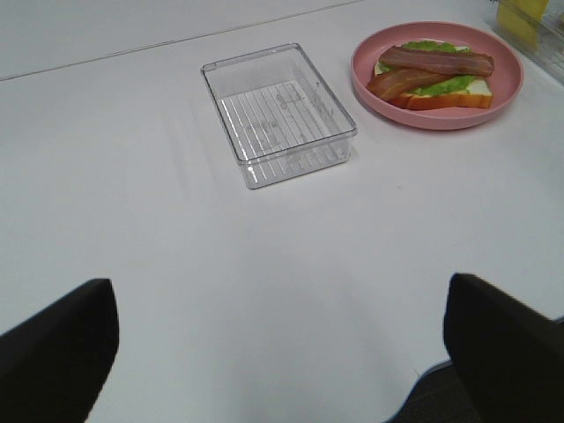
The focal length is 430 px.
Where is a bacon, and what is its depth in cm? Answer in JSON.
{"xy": [439, 62], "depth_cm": 53.9}
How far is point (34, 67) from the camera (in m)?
0.656
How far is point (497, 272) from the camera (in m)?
0.394
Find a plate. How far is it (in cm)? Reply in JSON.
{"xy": [506, 79], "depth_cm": 54.9}
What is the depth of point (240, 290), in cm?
39.6
